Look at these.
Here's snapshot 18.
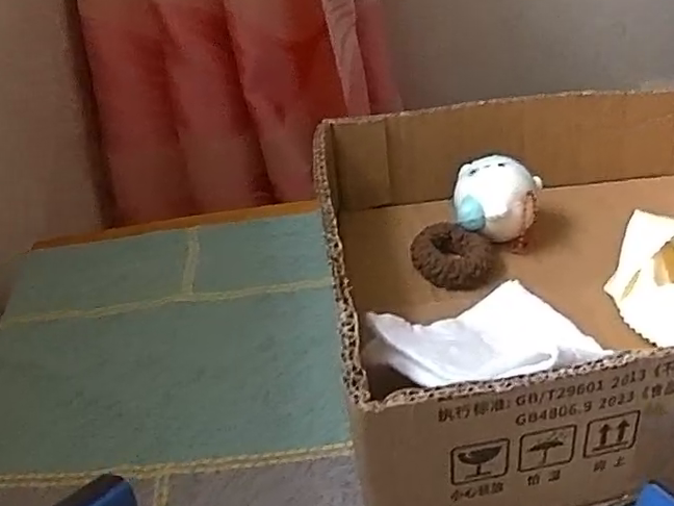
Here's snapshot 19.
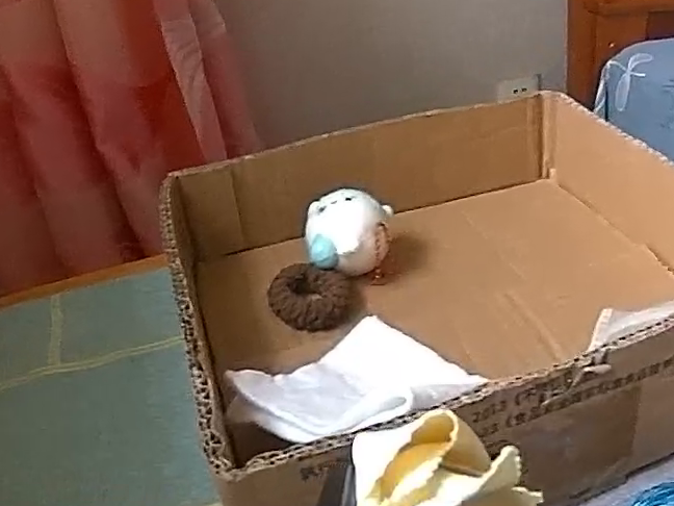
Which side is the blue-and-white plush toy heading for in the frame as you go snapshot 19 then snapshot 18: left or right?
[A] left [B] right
[B]
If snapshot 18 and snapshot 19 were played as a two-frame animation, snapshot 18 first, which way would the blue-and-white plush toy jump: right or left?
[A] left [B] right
[A]
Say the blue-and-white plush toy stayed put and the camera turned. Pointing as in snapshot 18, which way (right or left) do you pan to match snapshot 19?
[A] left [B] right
[B]
